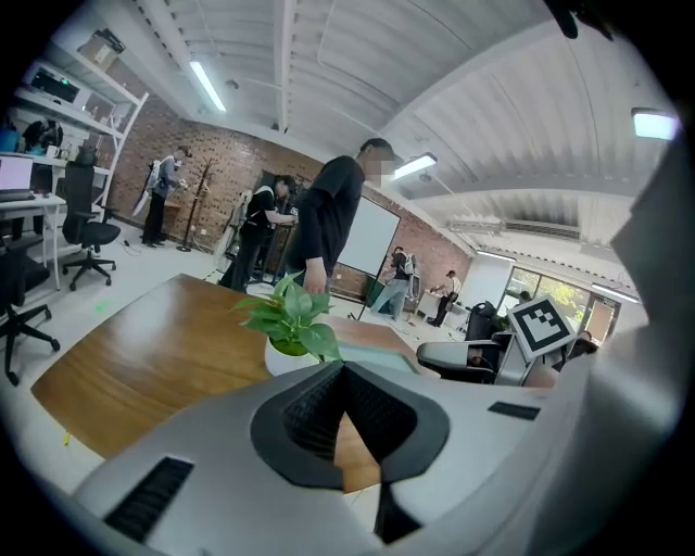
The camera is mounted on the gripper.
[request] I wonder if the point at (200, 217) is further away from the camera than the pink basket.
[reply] no pink basket in view
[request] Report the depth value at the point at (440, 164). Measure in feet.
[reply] 7.3 feet
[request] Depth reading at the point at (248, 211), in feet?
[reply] 4.7 feet
